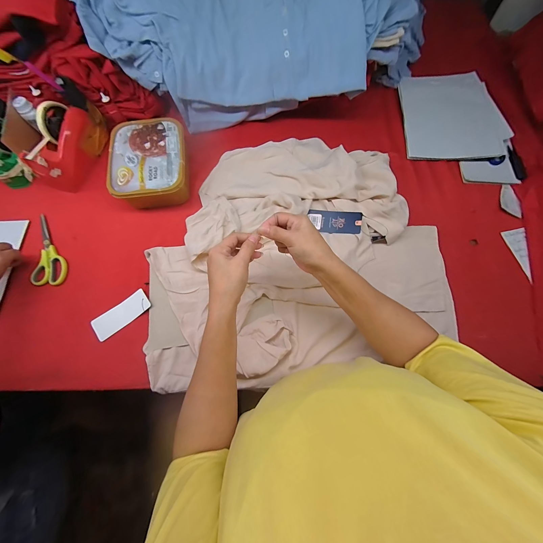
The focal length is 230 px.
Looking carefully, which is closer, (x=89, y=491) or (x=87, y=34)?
(x=87, y=34)

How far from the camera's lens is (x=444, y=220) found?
0.512 meters

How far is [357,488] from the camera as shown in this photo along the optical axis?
0.567 ft

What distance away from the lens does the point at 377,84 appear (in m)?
0.644

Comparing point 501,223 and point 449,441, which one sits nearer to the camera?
point 449,441

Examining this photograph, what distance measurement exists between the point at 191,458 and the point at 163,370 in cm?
20.7

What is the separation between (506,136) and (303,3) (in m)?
0.561

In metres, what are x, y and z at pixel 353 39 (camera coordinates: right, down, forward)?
(0.164, -0.464, 0.457)

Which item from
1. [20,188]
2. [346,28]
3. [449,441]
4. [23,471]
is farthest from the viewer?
[23,471]

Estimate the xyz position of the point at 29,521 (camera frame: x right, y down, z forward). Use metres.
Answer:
(-0.887, 0.918, 0.838)

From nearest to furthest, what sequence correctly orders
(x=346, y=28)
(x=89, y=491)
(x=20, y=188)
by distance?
(x=346, y=28) < (x=20, y=188) < (x=89, y=491)

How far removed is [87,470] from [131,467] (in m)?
0.208

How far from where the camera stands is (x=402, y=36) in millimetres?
488

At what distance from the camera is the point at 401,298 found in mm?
472

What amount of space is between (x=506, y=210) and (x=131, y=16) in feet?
2.927

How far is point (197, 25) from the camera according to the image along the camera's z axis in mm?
475

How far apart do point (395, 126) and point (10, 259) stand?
3.008ft

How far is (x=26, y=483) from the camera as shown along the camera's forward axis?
85.4cm

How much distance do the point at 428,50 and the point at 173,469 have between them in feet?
4.007

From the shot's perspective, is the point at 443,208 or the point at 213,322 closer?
the point at 213,322

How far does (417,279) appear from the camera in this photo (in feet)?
1.569

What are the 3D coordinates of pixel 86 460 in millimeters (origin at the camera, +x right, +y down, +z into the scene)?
(-826, 844, 1020)

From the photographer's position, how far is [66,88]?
53.3cm
